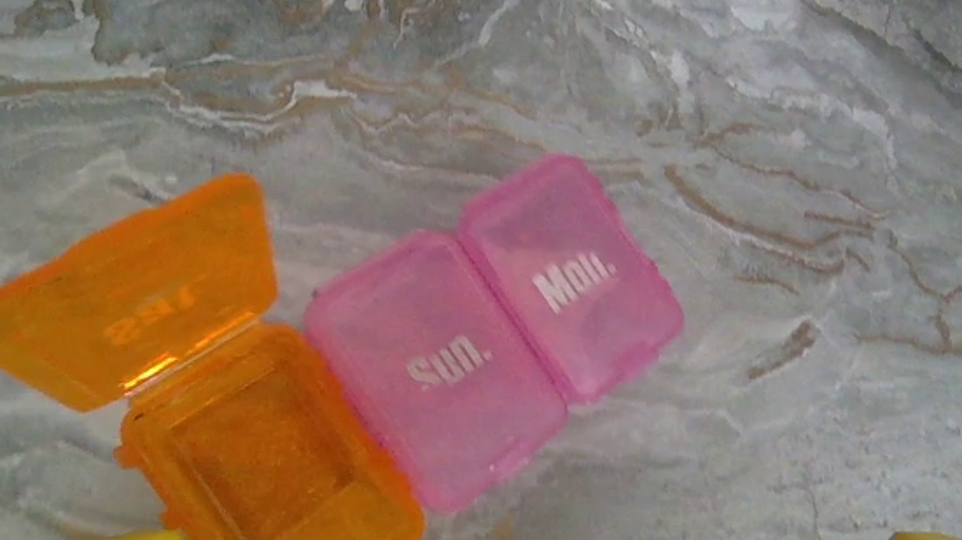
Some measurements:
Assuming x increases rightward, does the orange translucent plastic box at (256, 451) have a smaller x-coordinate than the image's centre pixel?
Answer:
yes
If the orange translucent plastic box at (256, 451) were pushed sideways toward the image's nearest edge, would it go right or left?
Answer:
left
